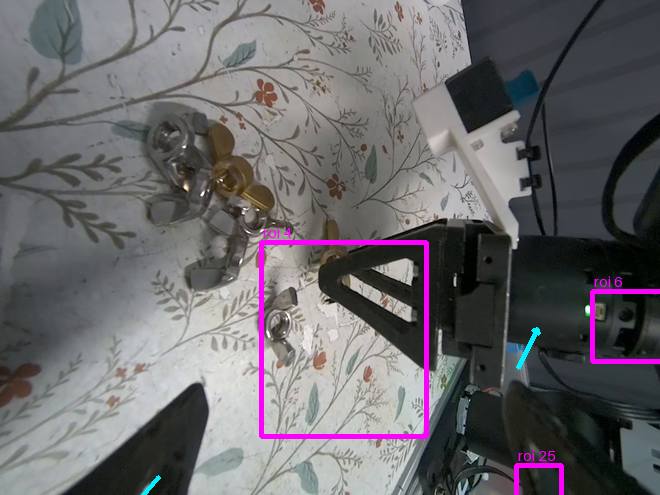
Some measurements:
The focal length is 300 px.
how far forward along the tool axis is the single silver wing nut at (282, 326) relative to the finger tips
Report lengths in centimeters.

I'd say 7.4 cm.

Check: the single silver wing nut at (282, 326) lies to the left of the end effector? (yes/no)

Yes.

